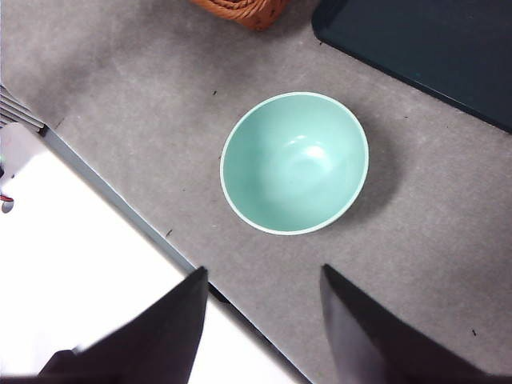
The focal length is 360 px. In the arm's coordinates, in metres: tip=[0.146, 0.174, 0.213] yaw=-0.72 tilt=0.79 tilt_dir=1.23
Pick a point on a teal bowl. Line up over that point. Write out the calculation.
Teal bowl: at (294, 159)
Spot straight below the gripper: (345, 305)
Gap right in the picture ~ -0.036 m
Gap up in the picture ~ 0.131 m
Picture right, in the arm's axes = (cos(yaw), sin(yaw)) = (cos(-0.72), sin(-0.72)) = (0.752, -0.659)
Picture up, in the arm's axes = (-sin(yaw), cos(yaw)) = (0.659, 0.752)
Move = gap right * picture right + gap up * picture up = -0.036 * (0.752, -0.659) + 0.131 * (0.659, 0.752) = (0.059, 0.122) m
Goal = tip + move = (0.146, 0.174) + (0.059, 0.122) = (0.205, 0.296) m
Length of the move = sqrt(0.059**2 + 0.122**2) = 0.136 m
Already lined up (within 0.02 m)? 0.136 >= 0.02, so no
